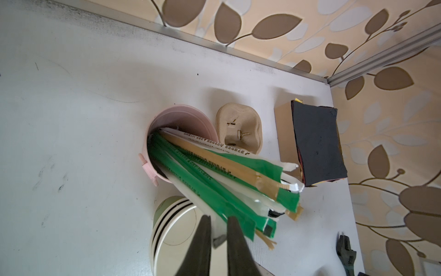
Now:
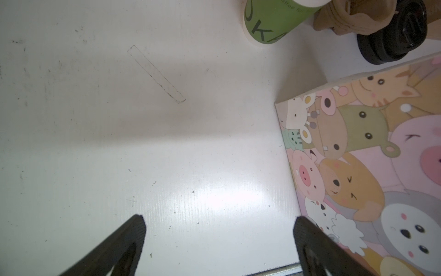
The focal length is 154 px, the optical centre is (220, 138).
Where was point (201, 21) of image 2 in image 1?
[111, 231]
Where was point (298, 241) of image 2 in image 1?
on the gripper
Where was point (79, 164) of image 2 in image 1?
out of view
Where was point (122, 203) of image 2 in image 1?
out of view
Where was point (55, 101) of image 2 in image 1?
out of view
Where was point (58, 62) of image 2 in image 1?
out of view
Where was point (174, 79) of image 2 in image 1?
out of view
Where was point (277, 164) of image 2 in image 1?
out of view
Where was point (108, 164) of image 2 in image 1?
out of view
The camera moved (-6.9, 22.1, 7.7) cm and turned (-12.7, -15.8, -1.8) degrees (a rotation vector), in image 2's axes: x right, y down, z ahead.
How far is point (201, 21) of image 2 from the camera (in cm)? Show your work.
In image 1: (111, 231)
Lens distortion: small, but non-square pixels can throw off triangulation
Depth ≈ 21.5 cm
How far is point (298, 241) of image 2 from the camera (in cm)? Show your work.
In image 1: it moves with the camera, so can't triangulate
Depth ≈ 9.0 cm
